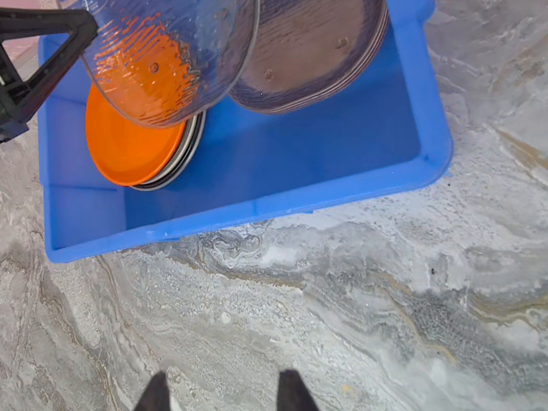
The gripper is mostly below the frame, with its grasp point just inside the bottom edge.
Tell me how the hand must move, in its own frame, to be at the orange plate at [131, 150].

left: 9.0 cm, then down: 6.6 cm, then forward: 30.4 cm

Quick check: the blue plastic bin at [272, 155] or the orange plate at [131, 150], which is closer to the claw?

the blue plastic bin

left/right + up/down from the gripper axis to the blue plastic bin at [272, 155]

right: 4.9 cm, then down: 4.5 cm

